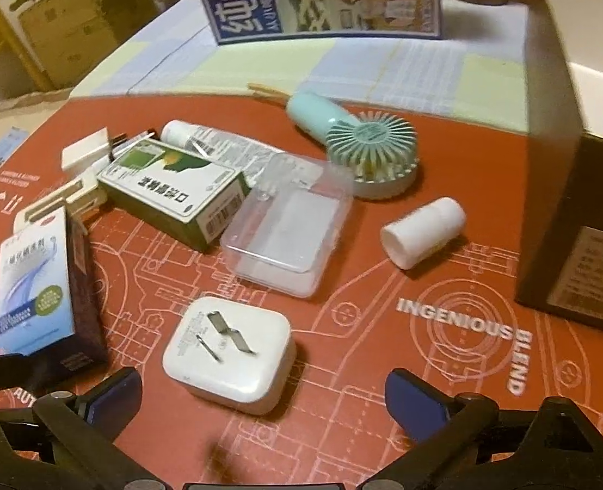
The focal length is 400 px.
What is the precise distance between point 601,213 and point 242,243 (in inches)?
7.81

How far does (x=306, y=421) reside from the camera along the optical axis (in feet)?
0.612

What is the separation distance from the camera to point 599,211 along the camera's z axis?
13.6cm

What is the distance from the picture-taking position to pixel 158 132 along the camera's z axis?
0.373 m

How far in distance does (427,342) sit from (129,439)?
0.554 feet

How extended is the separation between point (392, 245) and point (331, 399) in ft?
0.301

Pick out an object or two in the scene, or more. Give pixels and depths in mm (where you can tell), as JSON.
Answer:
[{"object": "clear plastic case", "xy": [287, 236]}, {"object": "red mat", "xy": [374, 334], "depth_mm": 211}]

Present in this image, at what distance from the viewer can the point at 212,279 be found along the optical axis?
25.0 centimetres

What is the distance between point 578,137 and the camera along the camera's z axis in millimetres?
122

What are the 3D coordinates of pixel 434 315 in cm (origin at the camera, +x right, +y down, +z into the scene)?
(7.3, 3.7, 21.3)

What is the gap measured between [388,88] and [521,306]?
0.235m

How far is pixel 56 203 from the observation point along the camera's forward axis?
287mm

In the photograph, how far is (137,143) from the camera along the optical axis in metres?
0.311

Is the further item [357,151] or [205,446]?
[357,151]

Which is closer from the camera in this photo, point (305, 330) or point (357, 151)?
point (305, 330)

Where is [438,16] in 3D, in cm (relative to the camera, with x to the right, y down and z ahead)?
(15.5, -25.3, 38.2)

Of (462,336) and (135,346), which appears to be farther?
(135,346)

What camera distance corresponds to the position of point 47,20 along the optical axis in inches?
39.42
